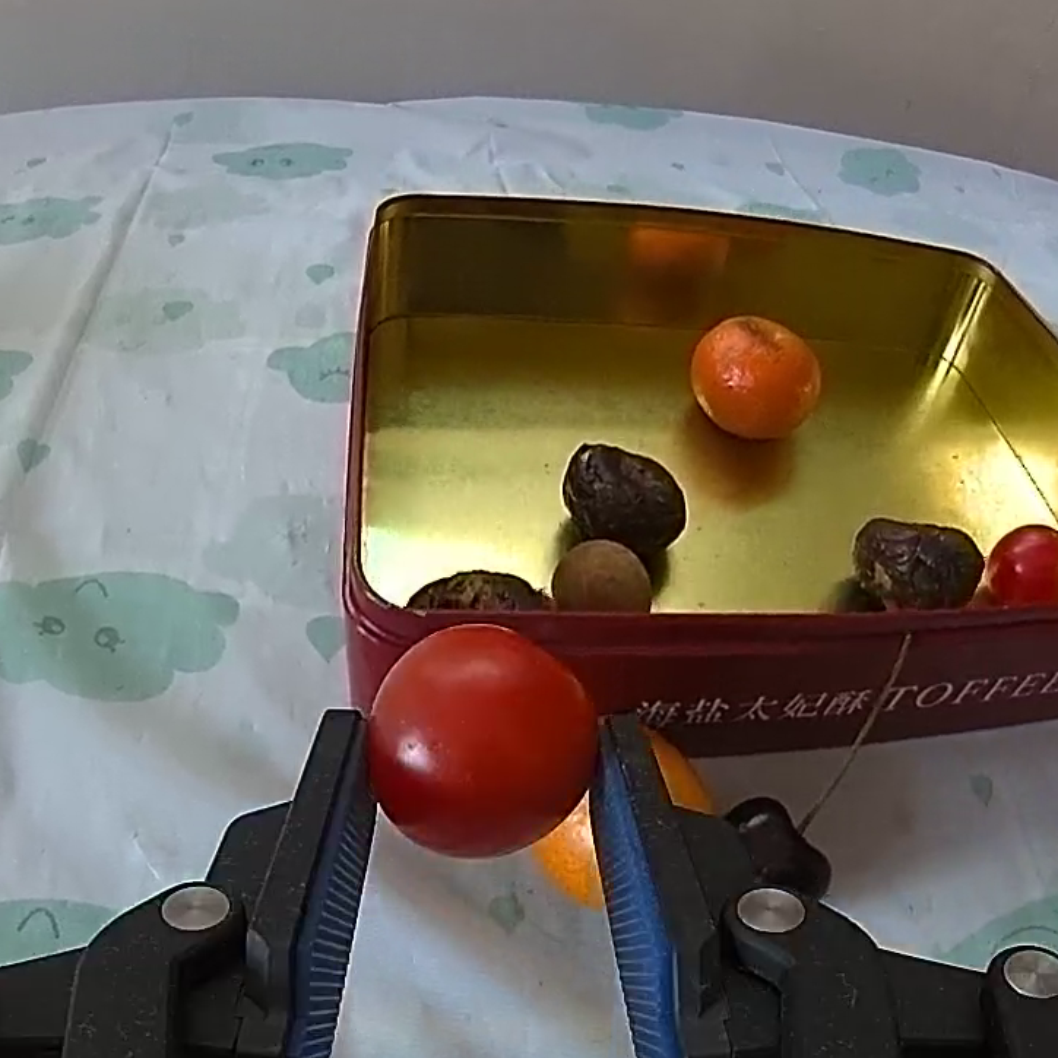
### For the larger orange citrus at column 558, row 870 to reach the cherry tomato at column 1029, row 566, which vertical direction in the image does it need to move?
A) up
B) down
A) up

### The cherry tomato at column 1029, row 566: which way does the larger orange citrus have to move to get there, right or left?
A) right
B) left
A) right

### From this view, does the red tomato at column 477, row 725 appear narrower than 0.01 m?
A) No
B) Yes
A) No

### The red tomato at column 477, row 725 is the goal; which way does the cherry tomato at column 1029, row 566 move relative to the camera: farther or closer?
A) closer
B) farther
A) closer

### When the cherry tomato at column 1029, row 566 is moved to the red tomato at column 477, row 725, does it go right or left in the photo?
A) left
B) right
A) left

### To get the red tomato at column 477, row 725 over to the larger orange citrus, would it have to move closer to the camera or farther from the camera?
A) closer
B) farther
B) farther

